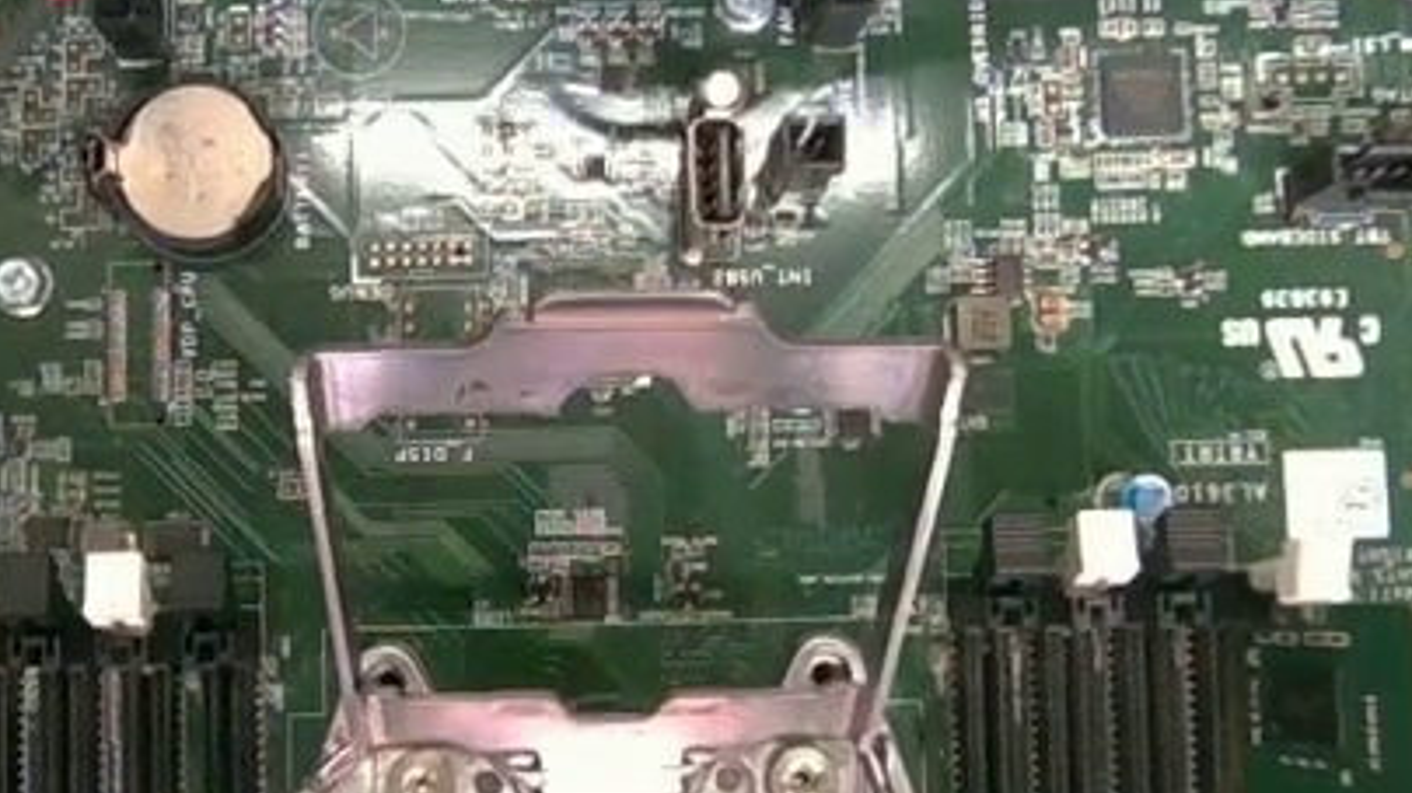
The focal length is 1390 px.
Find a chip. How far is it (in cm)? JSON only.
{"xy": [1144, 82], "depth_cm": 18.0}
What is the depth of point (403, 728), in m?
0.172
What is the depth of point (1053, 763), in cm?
17.2
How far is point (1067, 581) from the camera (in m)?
0.164
